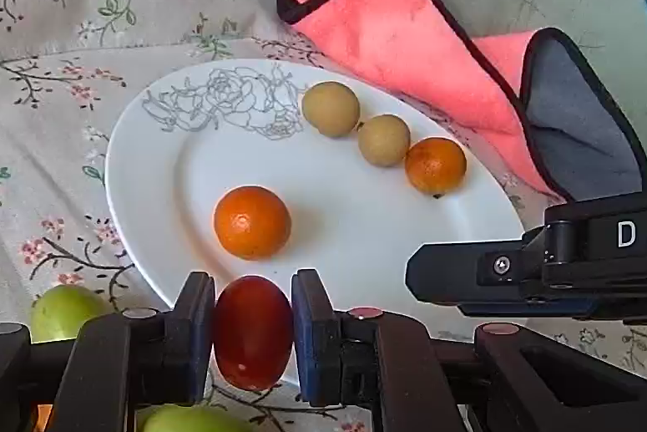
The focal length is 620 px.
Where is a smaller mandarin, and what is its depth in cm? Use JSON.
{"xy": [436, 167], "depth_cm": 29.5}
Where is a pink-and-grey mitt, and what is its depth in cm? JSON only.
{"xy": [392, 27], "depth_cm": 39.7}
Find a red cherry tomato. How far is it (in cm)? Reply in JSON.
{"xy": [252, 343], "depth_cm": 13.3}
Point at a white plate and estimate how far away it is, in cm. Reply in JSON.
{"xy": [167, 161], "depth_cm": 26.9}
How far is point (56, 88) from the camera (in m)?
0.297
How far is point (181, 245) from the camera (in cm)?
23.5
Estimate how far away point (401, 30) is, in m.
0.396
